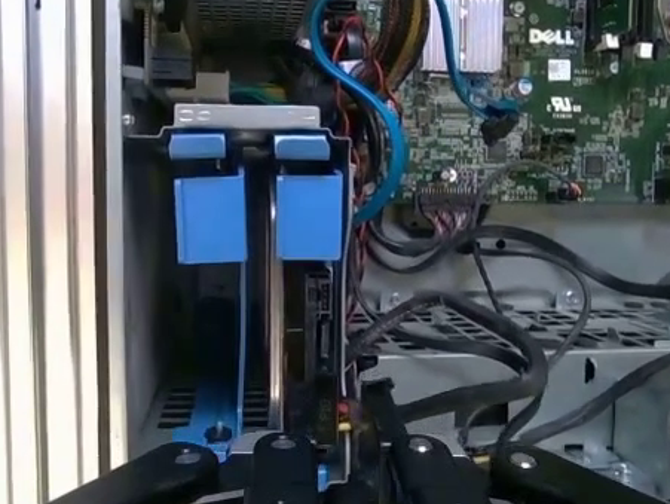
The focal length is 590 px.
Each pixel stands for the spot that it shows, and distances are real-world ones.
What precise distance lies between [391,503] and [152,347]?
156 mm

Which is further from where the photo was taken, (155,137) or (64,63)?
(64,63)

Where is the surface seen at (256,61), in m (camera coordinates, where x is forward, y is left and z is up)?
(0.300, 0.041, 0.099)

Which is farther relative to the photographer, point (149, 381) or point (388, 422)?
point (149, 381)

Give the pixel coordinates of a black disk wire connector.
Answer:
[340, 414]

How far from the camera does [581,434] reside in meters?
0.268

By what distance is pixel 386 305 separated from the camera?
340mm

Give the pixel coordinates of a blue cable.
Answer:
[395,149]

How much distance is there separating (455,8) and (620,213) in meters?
0.159

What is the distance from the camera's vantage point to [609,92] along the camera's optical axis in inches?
13.43

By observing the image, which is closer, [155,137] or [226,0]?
[155,137]

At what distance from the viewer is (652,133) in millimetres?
350

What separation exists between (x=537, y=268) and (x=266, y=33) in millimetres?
205

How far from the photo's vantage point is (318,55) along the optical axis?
21.3 centimetres

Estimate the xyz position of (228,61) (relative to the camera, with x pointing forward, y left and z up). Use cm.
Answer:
(29.7, 5.5, 9.8)

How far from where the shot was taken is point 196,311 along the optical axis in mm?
325

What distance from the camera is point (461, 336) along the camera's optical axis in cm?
26.5

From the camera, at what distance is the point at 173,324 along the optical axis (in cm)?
30.9

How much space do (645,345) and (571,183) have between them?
9.4cm
